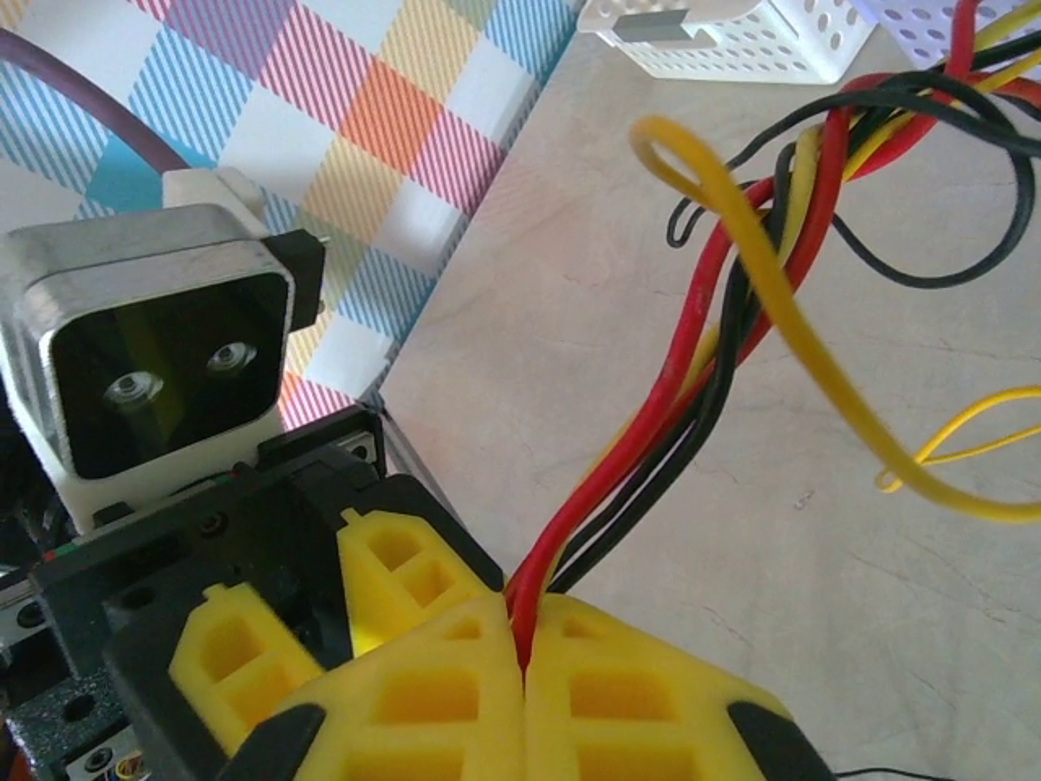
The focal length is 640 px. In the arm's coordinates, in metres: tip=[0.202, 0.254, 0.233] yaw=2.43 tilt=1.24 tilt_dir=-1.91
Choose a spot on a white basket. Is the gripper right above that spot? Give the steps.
White basket: at (786, 41)
Going straight down, the gripper lands at: (1010, 750)
Error right in the picture ≈ 0.044 m, ignoring height (the point only appears left of the landing spot because of the viewpoint)
Error up in the picture ≈ 0.338 m
Picture right, in the arm's axes = (cos(yaw), sin(yaw)) = (cos(2.43), sin(2.43)) = (-0.757, 0.653)
Picture up, in the arm's axes = (-sin(yaw), cos(yaw)) = (-0.653, -0.757)
Move = error right * picture right + error up * picture up = 0.044 * (-0.757, 0.653) + 0.338 * (-0.653, -0.757) = (-0.254, -0.227) m
Target = tip + move = (0.202, 0.254) + (-0.254, -0.227) = (-0.052, 0.027) m
Length of the move = sqrt((-0.254)^2 + (-0.227)^2) = 0.341 m
Lined up (within 0.02 m)? 0.341 >= 0.02, so no
